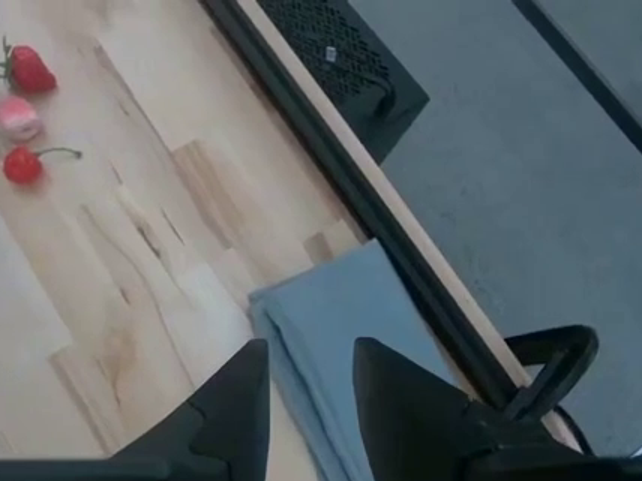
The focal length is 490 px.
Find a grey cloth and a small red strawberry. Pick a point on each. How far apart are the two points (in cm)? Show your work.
Grey cloth: pixel (345, 301), depth ≈ 35.0 cm
Small red strawberry: pixel (26, 72), depth ≈ 36.0 cm
Difference in the image plane ≈ 29.1 cm
Depth difference = 36.0 - 35.0 = 1.0 cm
Straight-line distance = √(difference in the image plane² + depth difference²) = √(29.1² + 1.0²) = 29.1 cm
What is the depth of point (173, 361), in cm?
34.3
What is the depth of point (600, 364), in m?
1.312
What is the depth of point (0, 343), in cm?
33.0
